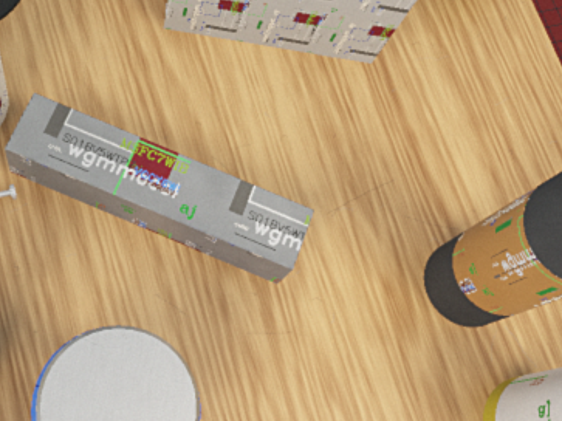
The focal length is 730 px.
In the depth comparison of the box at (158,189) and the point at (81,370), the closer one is the point at (81,370).
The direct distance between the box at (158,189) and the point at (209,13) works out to 13.8 centimetres.
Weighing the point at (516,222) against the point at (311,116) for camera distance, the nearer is the point at (516,222).
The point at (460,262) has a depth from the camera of 46.1 centimetres.
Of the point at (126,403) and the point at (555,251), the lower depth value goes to the point at (126,403).
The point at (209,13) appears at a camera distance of 50.2 centimetres.
